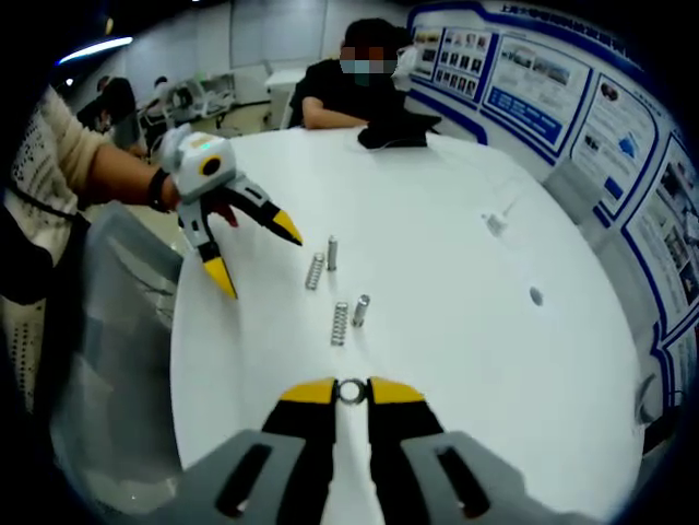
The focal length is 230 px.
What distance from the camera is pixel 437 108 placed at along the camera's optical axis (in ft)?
8.538

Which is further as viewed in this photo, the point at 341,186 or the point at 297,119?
the point at 297,119

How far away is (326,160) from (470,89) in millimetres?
2870

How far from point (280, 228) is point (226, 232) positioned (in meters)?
0.146

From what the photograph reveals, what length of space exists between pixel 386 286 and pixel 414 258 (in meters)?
0.072

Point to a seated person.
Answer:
(360, 66)

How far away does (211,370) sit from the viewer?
213 mm

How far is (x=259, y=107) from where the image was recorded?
307.7 centimetres

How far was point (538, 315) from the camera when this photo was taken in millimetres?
309

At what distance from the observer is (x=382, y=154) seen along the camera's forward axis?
1.813 ft

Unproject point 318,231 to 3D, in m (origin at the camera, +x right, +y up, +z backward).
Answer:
(-0.056, 0.061, -0.358)

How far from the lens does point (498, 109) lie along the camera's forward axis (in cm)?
166.7

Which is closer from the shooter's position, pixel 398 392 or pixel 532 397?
pixel 398 392

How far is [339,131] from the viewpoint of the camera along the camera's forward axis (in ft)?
2.055

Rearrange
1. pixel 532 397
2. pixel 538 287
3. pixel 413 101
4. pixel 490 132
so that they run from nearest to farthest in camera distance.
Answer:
pixel 532 397 → pixel 538 287 → pixel 490 132 → pixel 413 101

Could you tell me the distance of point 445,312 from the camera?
0.974ft

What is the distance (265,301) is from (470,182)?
0.576 m

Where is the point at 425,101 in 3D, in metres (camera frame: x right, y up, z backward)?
(1.128, 2.649, -2.772)
